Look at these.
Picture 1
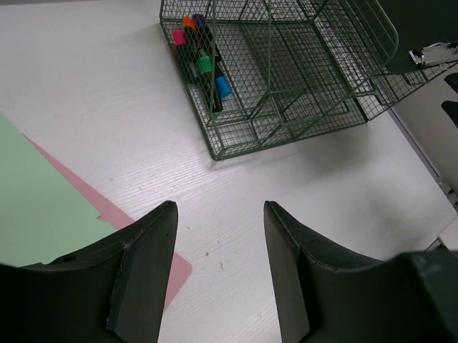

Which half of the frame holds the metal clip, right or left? right
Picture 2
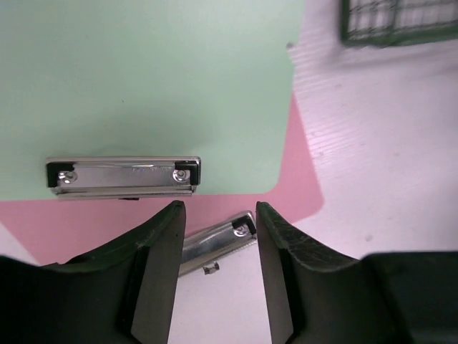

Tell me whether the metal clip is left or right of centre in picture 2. left
